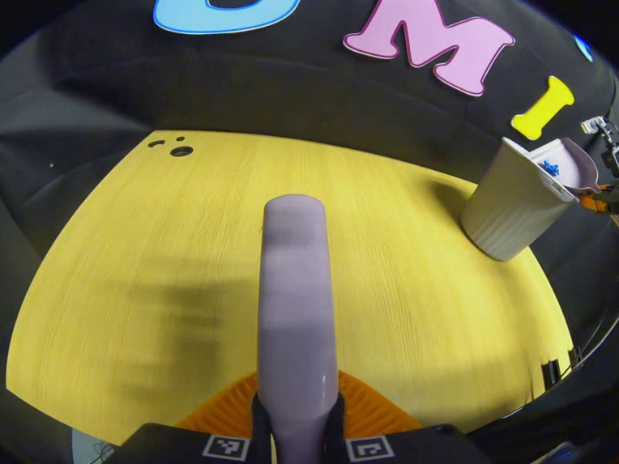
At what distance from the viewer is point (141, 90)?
0.468 metres

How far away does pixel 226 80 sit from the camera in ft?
1.617

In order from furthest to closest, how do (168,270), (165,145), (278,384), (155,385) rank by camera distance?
(165,145) → (168,270) → (155,385) → (278,384)

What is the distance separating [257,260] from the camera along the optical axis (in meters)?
0.338

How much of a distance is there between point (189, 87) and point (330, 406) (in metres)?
0.708

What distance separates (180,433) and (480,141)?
826 millimetres

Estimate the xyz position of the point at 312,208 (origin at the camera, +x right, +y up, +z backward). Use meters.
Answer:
(0.002, 0.015, -0.143)

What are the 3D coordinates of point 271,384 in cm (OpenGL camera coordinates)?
(-1.5, -7.1, -8.9)

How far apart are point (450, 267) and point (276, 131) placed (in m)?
0.537

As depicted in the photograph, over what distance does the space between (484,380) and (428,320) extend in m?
0.149

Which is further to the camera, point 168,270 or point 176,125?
point 176,125

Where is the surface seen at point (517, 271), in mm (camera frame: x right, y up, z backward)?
(485, -87, -453)

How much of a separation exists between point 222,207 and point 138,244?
14.9cm

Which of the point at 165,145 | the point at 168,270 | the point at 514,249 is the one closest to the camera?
the point at 168,270

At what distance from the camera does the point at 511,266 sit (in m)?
0.459

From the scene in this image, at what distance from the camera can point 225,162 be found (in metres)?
0.512

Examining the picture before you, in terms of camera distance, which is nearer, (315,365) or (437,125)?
(315,365)

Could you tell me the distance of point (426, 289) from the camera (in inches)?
14.29

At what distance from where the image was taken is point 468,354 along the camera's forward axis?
285mm

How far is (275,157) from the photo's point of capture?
1.851ft

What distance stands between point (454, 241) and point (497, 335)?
230 millimetres

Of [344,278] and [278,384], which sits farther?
[344,278]

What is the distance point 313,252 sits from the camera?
0.415 feet
